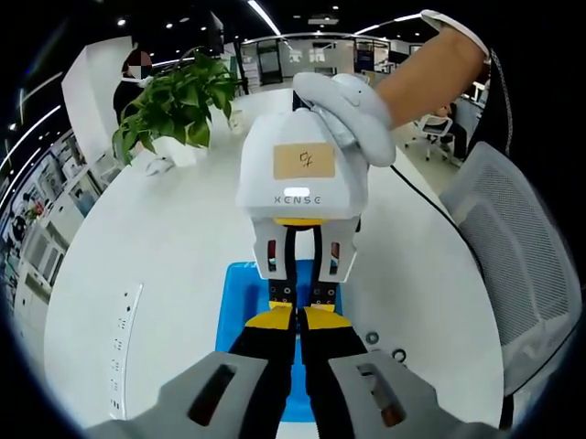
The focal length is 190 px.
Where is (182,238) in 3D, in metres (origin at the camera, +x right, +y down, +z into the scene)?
(-0.211, 0.033, 0.312)

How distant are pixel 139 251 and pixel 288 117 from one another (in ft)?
1.316

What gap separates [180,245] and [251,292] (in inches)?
6.71

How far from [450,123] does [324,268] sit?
2.198m

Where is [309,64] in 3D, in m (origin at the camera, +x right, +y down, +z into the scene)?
(0.340, -4.413, 4.148)

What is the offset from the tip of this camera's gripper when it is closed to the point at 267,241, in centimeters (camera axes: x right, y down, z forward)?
(-2.7, -4.1, 3.9)

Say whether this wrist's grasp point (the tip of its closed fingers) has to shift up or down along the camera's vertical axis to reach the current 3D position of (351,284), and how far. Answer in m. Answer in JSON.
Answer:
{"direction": "down", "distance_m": 0.024}

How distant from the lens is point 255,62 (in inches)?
164.02

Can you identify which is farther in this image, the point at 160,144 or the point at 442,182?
the point at 442,182

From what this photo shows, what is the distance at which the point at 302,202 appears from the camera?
0.250ft

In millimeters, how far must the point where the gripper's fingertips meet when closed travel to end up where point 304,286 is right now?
119

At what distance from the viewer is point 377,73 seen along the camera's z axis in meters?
3.516

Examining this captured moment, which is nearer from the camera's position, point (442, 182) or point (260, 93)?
point (260, 93)

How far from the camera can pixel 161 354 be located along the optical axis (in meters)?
0.167

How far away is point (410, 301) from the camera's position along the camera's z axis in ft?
0.666

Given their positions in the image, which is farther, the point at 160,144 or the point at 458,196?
the point at 160,144

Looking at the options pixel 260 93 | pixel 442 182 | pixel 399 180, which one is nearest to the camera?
pixel 399 180

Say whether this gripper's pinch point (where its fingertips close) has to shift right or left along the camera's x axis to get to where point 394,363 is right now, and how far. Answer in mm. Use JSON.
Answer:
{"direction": "right", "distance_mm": 29}

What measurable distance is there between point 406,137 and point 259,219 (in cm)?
275.2

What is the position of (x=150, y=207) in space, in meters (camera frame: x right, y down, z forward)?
(-0.376, -0.035, 0.393)

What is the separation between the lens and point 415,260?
0.242 metres

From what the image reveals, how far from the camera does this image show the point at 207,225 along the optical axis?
1.078 feet

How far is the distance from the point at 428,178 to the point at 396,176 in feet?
5.142

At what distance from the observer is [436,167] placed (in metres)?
1.627

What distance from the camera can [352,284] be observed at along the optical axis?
23.2 cm

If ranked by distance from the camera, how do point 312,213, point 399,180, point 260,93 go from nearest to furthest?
point 312,213, point 399,180, point 260,93

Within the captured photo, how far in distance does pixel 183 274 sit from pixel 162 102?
0.390 metres
